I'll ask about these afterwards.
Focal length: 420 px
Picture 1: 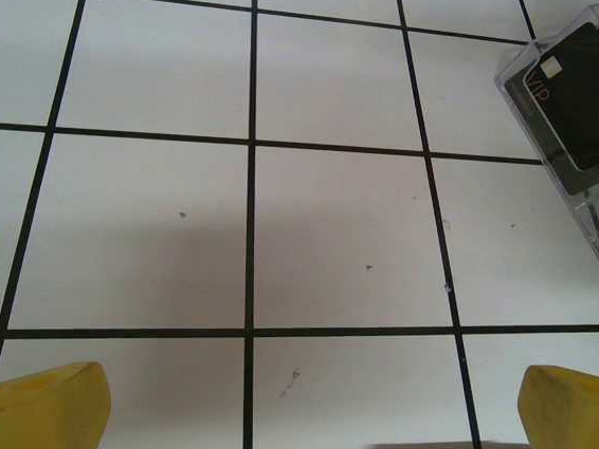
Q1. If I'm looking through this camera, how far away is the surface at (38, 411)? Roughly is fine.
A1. 7 cm

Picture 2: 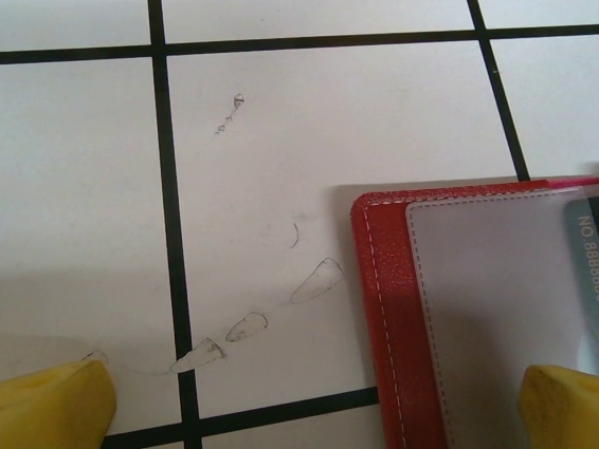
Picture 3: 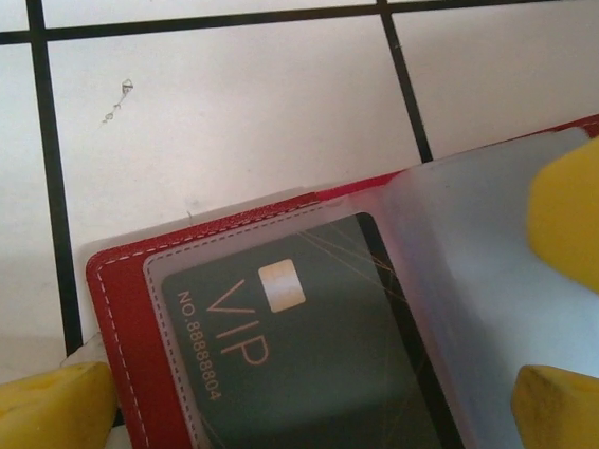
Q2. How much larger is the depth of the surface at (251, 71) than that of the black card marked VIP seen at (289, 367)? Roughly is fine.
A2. 3 cm

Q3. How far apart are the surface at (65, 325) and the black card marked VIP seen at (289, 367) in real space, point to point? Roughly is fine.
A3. 5 cm

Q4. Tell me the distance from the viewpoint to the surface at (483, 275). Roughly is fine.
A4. 10 cm

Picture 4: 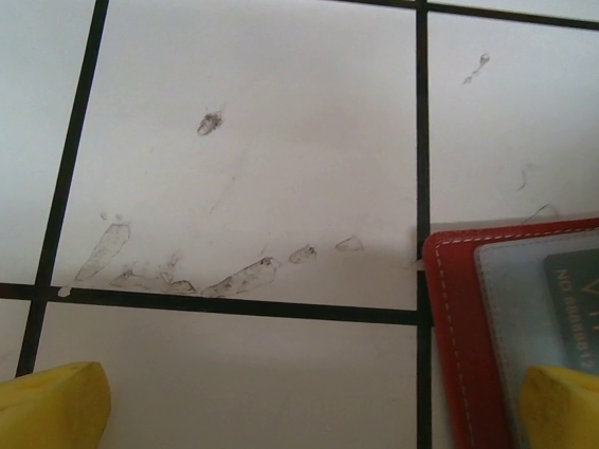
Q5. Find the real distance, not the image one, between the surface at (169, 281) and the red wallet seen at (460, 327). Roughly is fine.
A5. 8 cm

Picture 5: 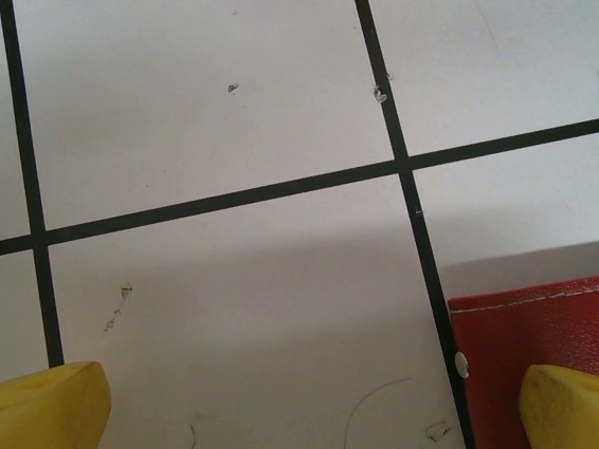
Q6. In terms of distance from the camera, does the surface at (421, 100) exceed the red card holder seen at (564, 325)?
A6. yes

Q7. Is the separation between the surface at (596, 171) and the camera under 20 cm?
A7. yes

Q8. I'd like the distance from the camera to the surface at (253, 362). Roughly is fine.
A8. 11 cm

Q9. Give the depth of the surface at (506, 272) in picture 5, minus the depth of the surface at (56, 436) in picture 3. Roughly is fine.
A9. 4 cm

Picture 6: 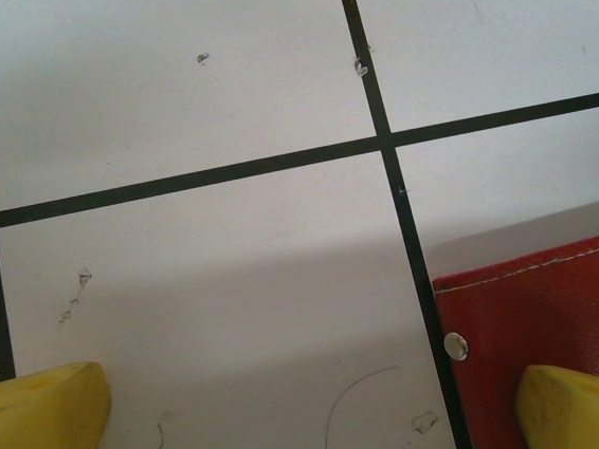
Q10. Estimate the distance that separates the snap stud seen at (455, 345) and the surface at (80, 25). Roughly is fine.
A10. 12 cm

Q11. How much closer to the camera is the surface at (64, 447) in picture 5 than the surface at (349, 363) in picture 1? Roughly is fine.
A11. 11 cm

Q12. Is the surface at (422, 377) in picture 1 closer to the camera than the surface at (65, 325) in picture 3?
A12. no

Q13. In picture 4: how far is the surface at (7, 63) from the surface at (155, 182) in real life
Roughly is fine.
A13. 6 cm

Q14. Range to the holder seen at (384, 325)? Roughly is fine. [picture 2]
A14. 10 cm

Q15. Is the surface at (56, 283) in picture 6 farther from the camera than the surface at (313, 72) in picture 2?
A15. no

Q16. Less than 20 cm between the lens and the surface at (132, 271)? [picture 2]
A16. yes

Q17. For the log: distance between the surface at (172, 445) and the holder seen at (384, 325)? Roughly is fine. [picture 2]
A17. 6 cm

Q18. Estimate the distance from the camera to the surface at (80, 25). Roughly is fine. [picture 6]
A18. 11 cm

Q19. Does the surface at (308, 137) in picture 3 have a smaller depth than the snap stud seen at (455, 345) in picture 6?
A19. no

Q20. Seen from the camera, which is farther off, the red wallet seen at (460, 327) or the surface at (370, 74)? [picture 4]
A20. the surface at (370, 74)

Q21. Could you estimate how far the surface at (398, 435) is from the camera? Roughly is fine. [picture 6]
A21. 10 cm

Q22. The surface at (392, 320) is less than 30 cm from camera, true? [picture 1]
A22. yes

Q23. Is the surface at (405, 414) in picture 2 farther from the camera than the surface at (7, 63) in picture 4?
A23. no

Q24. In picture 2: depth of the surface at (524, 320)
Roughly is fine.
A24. 10 cm

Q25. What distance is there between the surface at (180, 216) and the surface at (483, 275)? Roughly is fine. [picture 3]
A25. 8 cm

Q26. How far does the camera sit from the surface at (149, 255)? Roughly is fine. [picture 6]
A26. 10 cm

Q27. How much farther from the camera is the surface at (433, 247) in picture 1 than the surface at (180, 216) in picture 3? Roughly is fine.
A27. 11 cm

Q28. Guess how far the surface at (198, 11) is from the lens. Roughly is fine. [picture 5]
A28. 12 cm

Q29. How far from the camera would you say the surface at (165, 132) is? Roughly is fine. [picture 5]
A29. 12 cm

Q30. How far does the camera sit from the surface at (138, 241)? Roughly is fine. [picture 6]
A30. 10 cm

